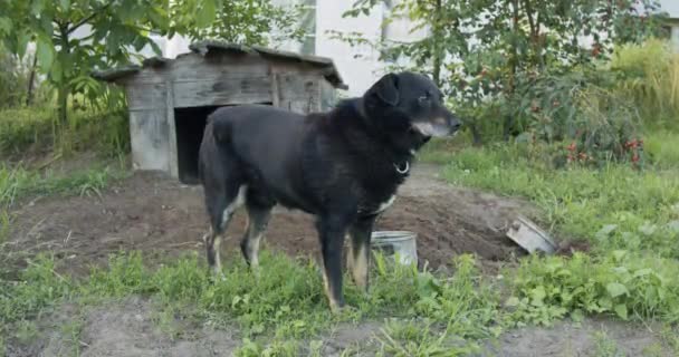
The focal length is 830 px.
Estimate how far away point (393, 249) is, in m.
5.516
